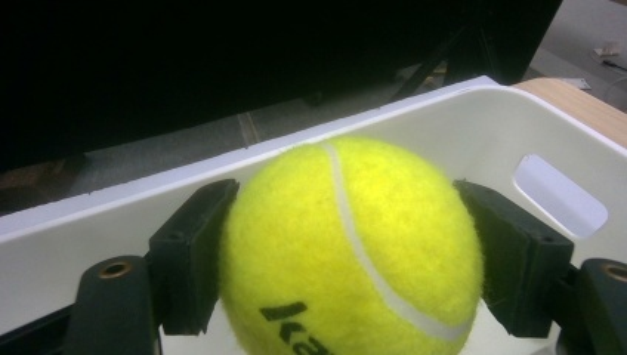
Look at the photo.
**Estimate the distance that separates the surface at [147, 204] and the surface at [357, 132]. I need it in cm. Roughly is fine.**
9 centimeters

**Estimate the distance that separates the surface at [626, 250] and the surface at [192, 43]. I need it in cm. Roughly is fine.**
92 centimeters

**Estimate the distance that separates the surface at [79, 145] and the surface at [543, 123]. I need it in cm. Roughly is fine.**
118 centimeters

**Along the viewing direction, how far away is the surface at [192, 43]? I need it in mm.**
837 millimeters

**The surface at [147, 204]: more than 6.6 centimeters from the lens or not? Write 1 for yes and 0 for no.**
1

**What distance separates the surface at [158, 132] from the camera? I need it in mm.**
1052 millimeters

